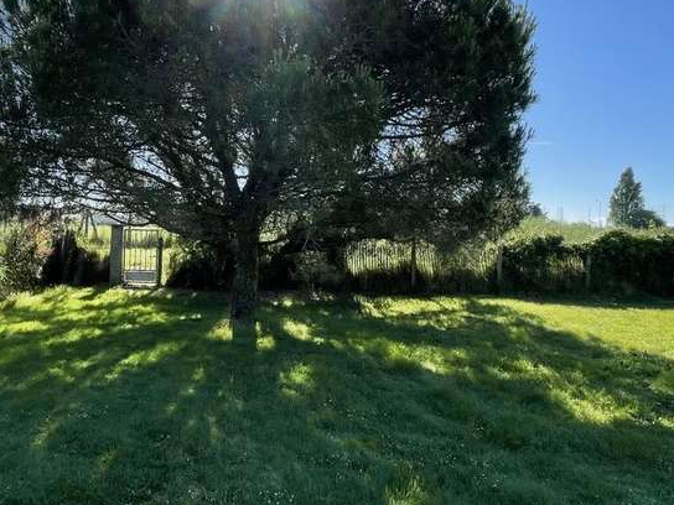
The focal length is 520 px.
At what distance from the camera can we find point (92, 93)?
712 cm

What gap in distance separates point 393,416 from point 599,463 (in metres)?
1.63

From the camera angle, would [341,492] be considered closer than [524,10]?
Yes

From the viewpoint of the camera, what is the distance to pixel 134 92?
702 centimetres

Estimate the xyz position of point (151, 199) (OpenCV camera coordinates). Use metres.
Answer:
(-3.13, -0.91, 8.38)

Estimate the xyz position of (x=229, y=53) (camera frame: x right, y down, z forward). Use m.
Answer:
(-1.51, -2.77, 6.93)

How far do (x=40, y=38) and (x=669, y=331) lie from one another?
36.8 feet

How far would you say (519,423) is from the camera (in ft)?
16.1

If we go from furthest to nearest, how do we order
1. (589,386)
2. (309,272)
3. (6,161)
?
(309,272)
(6,161)
(589,386)

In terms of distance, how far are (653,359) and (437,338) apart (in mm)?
2773

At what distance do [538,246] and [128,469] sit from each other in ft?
44.2

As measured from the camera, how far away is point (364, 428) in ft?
15.4

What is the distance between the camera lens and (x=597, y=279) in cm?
1518

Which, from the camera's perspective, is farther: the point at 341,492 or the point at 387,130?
the point at 387,130

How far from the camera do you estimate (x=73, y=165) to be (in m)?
8.43

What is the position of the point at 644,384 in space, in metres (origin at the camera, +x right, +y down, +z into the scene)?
(3.34, 1.42, 6.43)

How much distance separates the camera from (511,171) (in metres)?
9.23

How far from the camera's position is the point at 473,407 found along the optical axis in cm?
526

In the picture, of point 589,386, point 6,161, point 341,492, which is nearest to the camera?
point 341,492

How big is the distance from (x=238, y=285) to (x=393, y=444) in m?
5.59

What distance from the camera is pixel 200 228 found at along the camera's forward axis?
354 inches

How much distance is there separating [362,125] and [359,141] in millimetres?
261

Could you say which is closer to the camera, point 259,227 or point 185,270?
point 259,227
